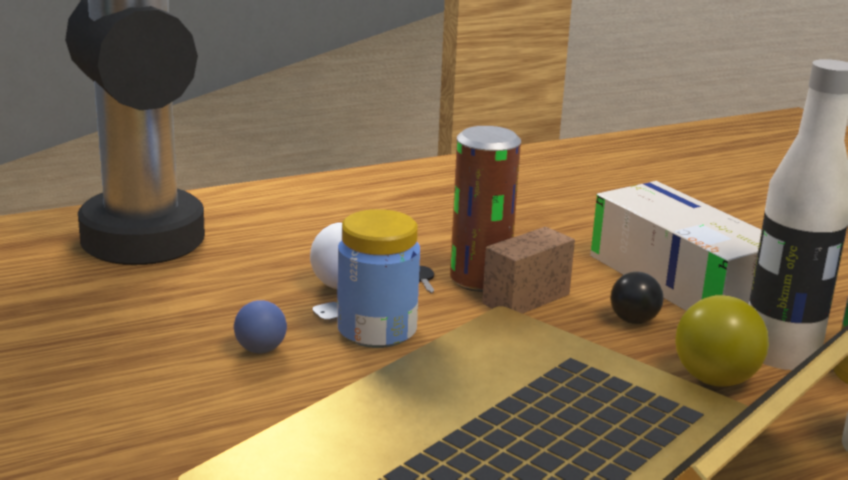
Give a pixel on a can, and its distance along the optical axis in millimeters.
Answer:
(482, 199), 939 millimeters

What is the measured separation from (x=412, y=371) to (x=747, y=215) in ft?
1.602

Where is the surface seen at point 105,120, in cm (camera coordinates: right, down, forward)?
(-27.1, -10.2, 97.2)

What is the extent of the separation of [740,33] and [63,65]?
10.598 feet

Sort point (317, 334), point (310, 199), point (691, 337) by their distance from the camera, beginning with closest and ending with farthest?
point (691, 337)
point (317, 334)
point (310, 199)

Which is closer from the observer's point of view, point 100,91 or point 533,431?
point 533,431

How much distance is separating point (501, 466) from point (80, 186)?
9.227 ft

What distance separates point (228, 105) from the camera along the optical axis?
4.078 metres

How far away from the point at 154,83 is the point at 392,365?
1.047 feet

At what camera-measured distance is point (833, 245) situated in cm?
83.7

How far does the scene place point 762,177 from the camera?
49.81 inches

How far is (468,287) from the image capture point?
974mm

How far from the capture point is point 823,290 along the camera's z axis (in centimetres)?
85.1

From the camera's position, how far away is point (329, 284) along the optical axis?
37.57 inches

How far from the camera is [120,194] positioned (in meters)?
0.995

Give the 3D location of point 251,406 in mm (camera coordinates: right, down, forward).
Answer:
(-120, 116, 799)

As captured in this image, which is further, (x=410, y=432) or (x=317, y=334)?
(x=317, y=334)

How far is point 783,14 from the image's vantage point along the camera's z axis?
5.833 m

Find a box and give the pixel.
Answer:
[528, 270]
